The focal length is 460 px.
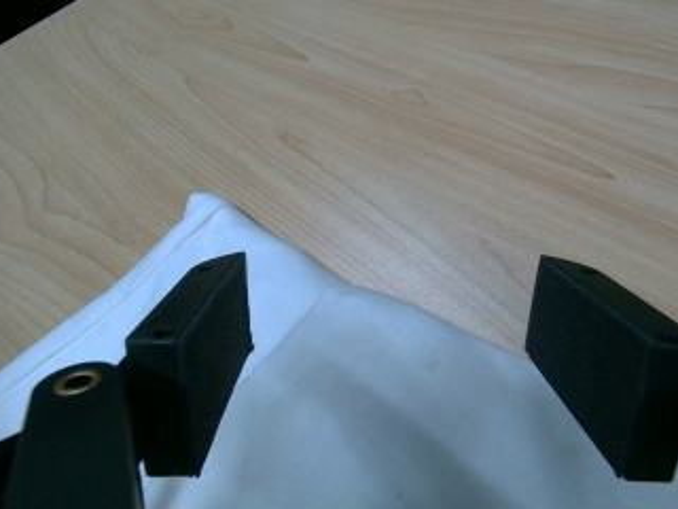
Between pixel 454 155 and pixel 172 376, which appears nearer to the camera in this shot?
pixel 172 376

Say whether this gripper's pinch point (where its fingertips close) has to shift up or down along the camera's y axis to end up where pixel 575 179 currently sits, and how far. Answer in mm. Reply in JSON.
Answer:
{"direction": "up", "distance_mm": 38}

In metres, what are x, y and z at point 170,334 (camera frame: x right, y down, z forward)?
(-0.026, 0.012, 0.070)

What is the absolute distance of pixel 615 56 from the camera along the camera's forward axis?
226 mm

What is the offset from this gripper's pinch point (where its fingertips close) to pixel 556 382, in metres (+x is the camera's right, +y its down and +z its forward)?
(0.033, 0.019, -0.021)

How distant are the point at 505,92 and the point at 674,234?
102 millimetres

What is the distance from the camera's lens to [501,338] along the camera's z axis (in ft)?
0.519

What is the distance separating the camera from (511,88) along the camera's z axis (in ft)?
0.745

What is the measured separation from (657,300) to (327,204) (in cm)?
13.1

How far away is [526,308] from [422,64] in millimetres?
151

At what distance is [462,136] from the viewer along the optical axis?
0.702 feet

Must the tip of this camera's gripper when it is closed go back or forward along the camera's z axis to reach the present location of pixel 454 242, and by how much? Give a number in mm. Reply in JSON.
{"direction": "forward", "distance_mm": 71}

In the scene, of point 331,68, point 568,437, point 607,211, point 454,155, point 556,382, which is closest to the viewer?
point 556,382

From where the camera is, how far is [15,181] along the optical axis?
0.255 metres

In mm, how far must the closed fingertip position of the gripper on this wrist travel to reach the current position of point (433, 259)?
73

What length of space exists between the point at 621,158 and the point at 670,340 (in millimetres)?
153

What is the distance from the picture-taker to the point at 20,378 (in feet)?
0.559

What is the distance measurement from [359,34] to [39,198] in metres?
0.201

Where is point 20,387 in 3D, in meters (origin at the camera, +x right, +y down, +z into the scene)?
(-0.116, 0.048, 0.168)

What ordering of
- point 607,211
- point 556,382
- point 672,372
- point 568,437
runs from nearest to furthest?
point 672,372 < point 556,382 < point 568,437 < point 607,211

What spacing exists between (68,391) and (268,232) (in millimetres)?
128

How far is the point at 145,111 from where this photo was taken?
0.270 m

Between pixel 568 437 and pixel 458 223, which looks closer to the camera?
pixel 568 437

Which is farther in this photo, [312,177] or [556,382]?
[312,177]

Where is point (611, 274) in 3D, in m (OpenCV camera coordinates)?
(0.099, 0.007, 0.164)

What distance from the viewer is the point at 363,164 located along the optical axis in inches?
8.49

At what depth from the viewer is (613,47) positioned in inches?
9.06
